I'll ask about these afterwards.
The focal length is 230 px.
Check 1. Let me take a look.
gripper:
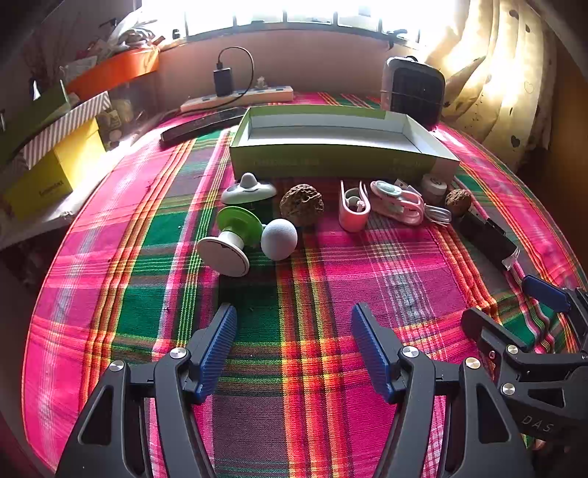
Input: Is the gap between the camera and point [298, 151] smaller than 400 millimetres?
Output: Yep
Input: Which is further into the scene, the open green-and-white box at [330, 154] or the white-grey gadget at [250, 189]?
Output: The open green-and-white box
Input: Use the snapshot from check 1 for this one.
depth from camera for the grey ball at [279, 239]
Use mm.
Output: 139 millimetres
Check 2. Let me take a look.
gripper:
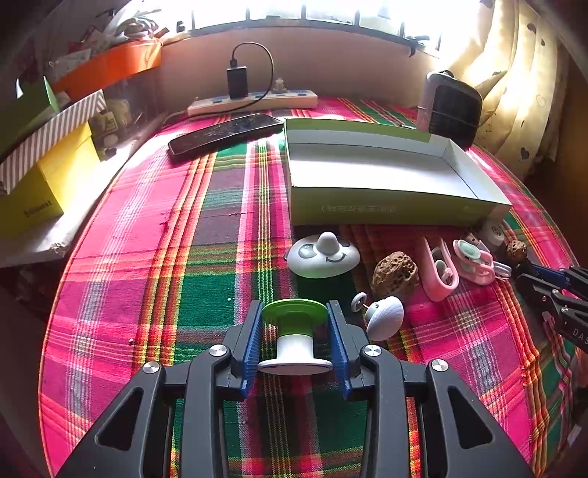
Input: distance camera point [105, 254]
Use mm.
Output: 150 millimetres
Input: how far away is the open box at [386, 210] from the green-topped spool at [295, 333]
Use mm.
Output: 115 millimetres
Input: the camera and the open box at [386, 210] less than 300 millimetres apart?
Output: Yep
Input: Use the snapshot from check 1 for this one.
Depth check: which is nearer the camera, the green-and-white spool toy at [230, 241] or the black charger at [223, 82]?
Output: The green-and-white spool toy
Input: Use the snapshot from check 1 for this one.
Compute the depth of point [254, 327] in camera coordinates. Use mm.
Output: 119 millimetres
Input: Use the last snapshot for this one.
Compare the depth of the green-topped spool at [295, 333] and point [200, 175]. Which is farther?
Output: Point [200, 175]
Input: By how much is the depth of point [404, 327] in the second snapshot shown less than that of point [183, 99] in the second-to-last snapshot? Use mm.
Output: 381 millimetres
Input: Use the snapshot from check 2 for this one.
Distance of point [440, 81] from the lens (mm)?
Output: 218 millimetres
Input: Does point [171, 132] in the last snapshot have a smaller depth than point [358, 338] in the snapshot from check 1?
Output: Nope
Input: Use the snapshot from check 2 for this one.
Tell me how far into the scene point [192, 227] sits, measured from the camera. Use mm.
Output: 170 millimetres
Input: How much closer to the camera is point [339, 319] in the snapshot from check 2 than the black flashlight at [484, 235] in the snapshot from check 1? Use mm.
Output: 48 millimetres
